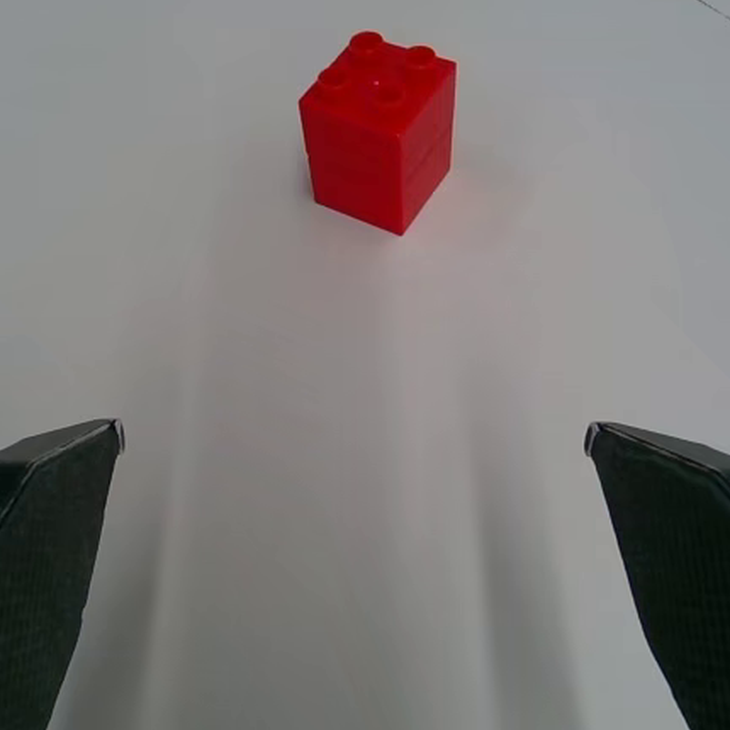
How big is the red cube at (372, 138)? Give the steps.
Actual size ≈ 4.8 cm
Opposite edges: (343, 213), (409, 48)
Size in pixels = √((409 - 343)² + (213 - 48)²) = 178 px
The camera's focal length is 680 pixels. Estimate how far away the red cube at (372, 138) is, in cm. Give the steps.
Depth = focal length × actual size / size in pixels = 680 × 4.8 / 178 = 18.3 cm
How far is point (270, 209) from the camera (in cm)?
21.0
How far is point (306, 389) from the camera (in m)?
0.18
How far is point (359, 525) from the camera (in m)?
0.16
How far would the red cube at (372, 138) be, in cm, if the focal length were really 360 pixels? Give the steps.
Depth = focal length × actual size / size in pixels = 360 × 4.8 / 178 = 9.7 cm
